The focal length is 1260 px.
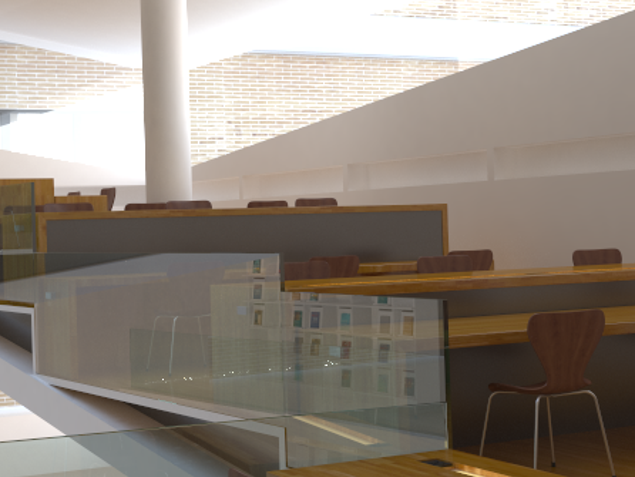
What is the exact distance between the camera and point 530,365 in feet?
20.5

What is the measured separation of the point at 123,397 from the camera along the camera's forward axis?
6.90 m

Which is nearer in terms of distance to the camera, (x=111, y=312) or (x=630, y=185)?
(x=111, y=312)

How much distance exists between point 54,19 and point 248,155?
107 inches

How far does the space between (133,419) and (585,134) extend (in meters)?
4.13

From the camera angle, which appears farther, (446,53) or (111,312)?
(446,53)

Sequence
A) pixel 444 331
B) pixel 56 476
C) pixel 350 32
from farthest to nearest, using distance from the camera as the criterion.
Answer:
1. pixel 350 32
2. pixel 444 331
3. pixel 56 476

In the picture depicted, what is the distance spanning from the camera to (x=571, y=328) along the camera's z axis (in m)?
5.10

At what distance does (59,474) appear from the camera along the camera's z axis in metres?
4.06

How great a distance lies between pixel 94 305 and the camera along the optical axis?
717 cm

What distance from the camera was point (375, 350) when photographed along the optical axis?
504 centimetres

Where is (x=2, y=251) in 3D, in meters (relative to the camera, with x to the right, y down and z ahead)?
(-2.12, 0.09, 8.34)

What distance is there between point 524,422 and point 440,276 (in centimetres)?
82

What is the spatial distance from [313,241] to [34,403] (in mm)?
2314

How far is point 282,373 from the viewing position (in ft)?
18.4

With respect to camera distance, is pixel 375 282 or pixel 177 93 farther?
pixel 177 93

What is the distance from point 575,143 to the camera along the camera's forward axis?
976 centimetres

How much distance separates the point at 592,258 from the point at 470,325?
8.46 feet

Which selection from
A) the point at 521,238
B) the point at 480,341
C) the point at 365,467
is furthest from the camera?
the point at 521,238

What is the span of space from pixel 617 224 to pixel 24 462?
599 centimetres

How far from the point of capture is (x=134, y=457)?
4167 mm

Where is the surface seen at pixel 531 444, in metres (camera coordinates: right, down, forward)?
(1.00, 0.97, 6.06)

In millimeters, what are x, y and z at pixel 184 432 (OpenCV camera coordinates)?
(-449, 652, 4247)
